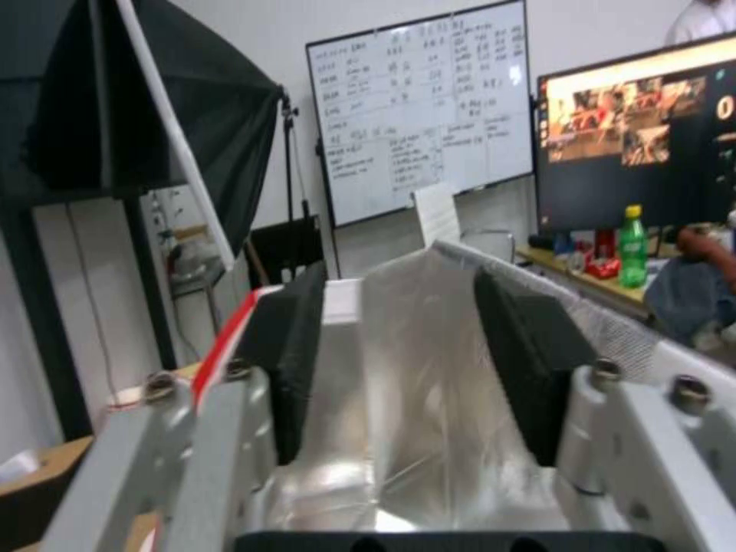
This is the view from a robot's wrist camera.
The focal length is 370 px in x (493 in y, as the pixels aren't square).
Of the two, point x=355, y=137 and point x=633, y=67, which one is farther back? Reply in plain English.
Point x=355, y=137, I'd say.

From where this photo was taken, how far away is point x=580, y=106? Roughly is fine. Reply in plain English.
Depth: 106cm.

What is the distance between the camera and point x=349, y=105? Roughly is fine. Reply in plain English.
It's roughly 243cm from the lens.

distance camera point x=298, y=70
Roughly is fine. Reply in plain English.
I'd estimate 248cm.

